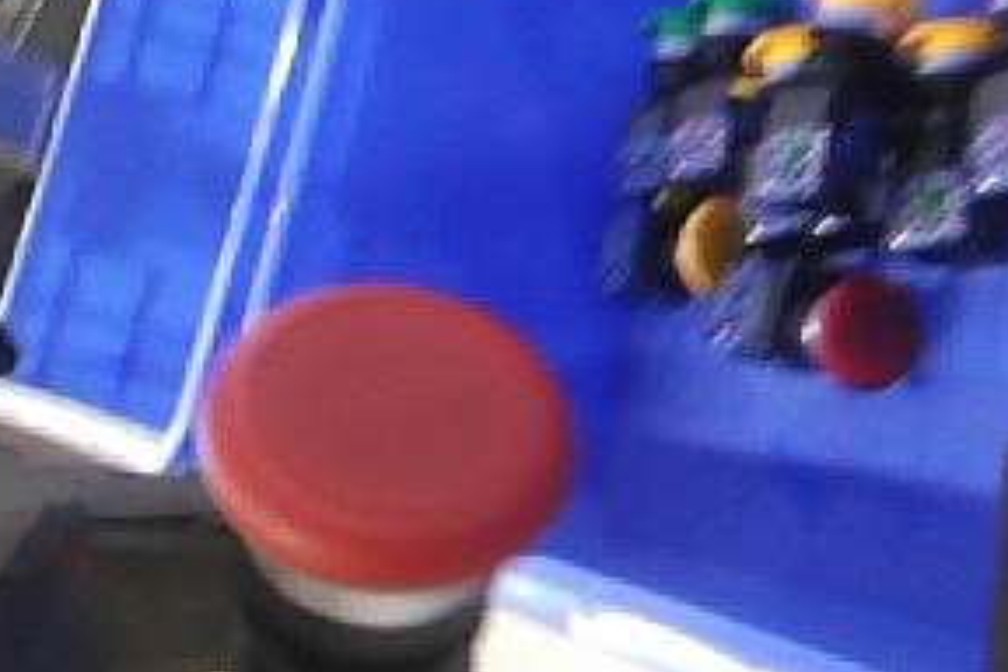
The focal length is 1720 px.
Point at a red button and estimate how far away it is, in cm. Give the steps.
Position in the image: (383, 428)
Endpoints: (204, 437), (572, 437)
Size in the image = 572 − 204 = 368 px
Real size ≈ 3.7 cm
Distance from the camera = focal length × real size / size in the image = 1720 × 3.7 / 368 = 17.3 cm
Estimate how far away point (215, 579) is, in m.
0.23
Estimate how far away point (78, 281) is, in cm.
104.4
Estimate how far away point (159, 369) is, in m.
1.05
